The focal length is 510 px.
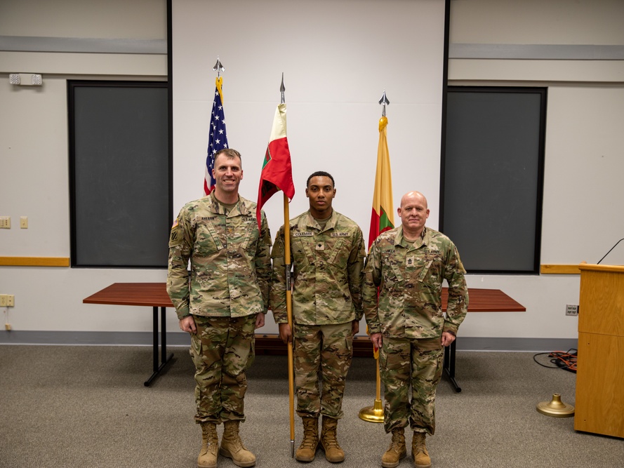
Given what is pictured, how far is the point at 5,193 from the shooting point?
474 cm

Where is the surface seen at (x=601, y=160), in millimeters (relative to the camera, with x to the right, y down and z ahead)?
(2621, -668, 4605)

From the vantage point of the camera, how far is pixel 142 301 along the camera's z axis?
3815 millimetres

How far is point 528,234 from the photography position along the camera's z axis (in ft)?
15.7

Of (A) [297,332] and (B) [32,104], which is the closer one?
(A) [297,332]

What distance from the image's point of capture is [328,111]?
439 centimetres

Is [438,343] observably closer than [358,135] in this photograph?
Yes

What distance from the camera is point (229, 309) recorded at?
2.63 meters

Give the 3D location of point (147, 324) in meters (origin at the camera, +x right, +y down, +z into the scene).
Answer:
(-1.53, 0.84, 4.81)

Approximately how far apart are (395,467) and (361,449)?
0.27m

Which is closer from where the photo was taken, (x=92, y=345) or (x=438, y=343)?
(x=438, y=343)

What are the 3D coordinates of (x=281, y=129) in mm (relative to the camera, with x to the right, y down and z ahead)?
(-167, -581, 2862)

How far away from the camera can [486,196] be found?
477 cm

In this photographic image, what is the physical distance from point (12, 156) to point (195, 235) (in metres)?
3.03

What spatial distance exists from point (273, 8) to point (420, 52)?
1.31m

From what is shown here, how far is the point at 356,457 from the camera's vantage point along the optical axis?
111 inches

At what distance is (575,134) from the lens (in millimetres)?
4595

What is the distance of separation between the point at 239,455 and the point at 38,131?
3.57 m

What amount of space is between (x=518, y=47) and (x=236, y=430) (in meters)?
3.91

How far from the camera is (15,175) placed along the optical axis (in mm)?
4731

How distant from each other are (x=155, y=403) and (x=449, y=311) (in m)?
2.14
